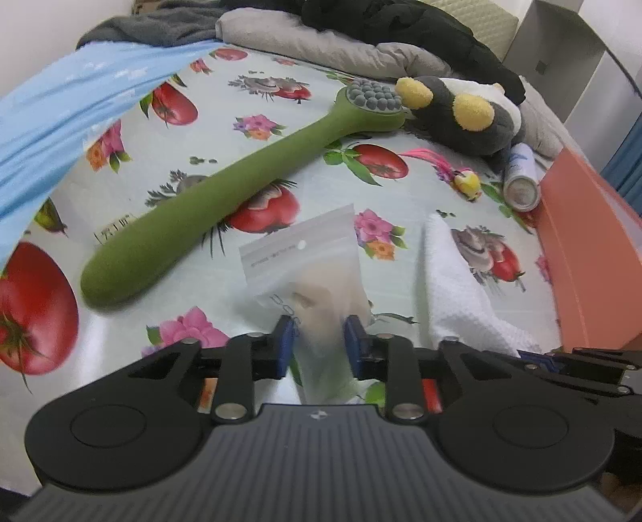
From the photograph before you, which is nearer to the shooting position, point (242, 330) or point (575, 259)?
point (242, 330)

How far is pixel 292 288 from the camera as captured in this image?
0.494 feet

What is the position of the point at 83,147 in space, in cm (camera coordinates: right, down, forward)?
(-23.2, -10.3, 21.2)

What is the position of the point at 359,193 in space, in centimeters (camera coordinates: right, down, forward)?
(3.7, -5.7, 28.2)

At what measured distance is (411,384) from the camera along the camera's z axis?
0.227 feet

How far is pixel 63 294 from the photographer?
0.124m

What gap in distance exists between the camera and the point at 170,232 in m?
0.170

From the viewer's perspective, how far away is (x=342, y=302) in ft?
0.504

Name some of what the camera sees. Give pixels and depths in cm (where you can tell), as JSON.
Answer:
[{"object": "pale blue sheet", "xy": [80, 92]}, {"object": "grey plush toy", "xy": [462, 109], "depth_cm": 32.3}, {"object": "clear zip bag", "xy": [309, 257]}, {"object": "orange box", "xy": [590, 257]}, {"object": "long green massage brush", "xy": [225, 189], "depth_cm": 20.6}, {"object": "white spray can", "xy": [522, 177], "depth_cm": 34.3}]

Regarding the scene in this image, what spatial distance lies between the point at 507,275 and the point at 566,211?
157mm

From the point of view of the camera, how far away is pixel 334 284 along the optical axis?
0.155 m

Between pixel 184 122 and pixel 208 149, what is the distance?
5.4 cm

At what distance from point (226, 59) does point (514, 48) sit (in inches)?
81.20

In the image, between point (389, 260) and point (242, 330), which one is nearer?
point (242, 330)

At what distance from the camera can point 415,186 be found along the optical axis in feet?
1.039

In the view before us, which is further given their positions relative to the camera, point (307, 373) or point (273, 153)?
point (273, 153)

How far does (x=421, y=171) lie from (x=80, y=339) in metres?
0.370

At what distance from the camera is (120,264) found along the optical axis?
5.67 inches
